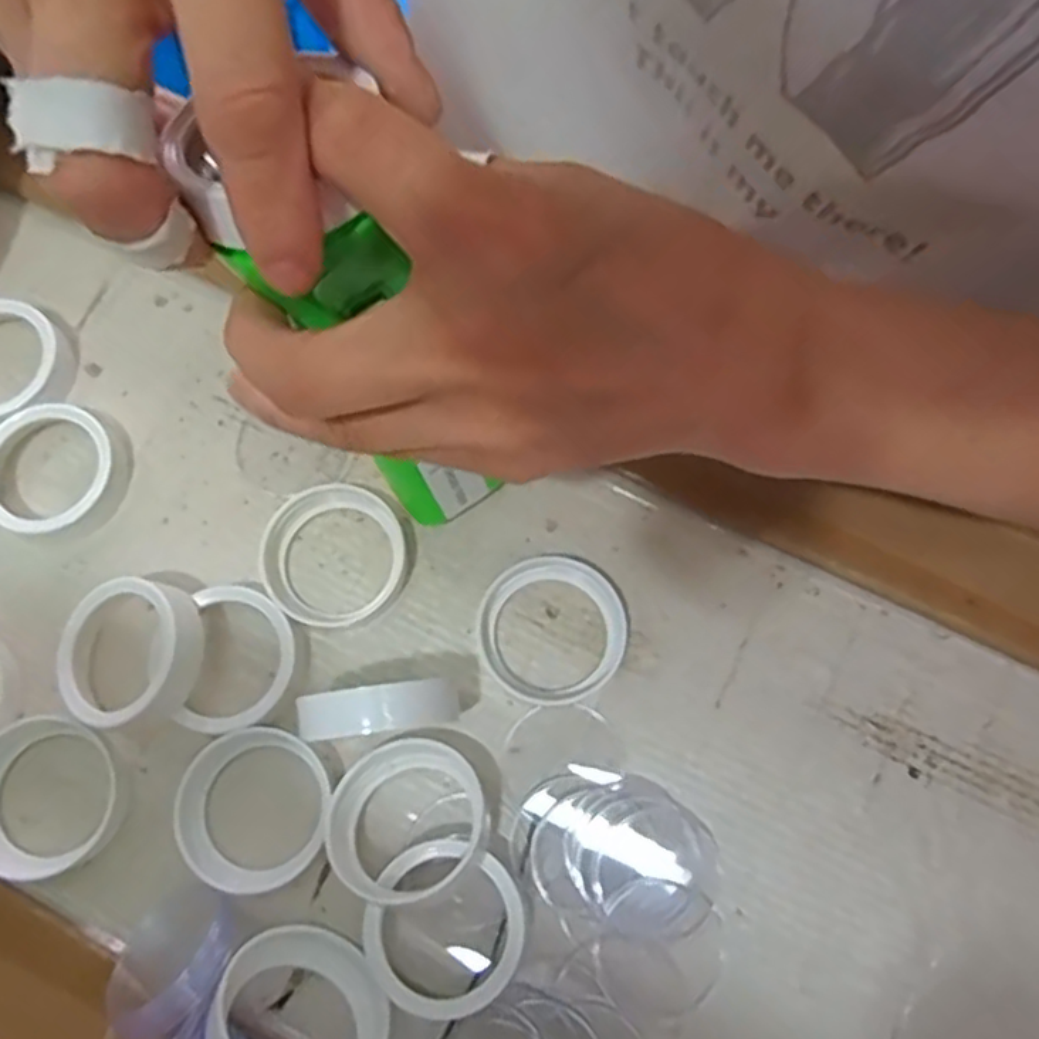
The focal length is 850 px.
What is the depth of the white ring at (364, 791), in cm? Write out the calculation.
Edges: (405, 737), (405, 904)
Real span ≈ 5.7 cm
Apparent span = 904 - 737 = 167 px
Distance from the camera = focal length × real span / apparent span = 850 × 5.7 / 167 = 29.0 cm
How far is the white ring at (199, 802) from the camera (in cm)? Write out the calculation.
Edges: (255, 726), (254, 895)
Real span ≈ 5.9 cm
Apparent span = √((255 - 254)² + (895 - 726)²) = 169 px
Distance from the camera = focal length × real span / apparent span = 850 × 5.9 / 169 = 29.7 cm
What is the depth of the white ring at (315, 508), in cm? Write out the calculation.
Edges: (258, 556), (409, 556)
Real span ≈ 5.7 cm
Apparent span = 409 - 258 = 151 px
Distance from the camera = focal length × real span / apparent span = 850 × 5.7 / 151 = 32.1 cm
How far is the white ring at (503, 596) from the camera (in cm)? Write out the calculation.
Edges: (475, 629), (629, 629)
Real span ≈ 5.7 cm
Apparent span = 629 - 475 = 154 px
Distance from the camera = focal length × real span / apparent span = 850 × 5.7 / 154 = 31.5 cm
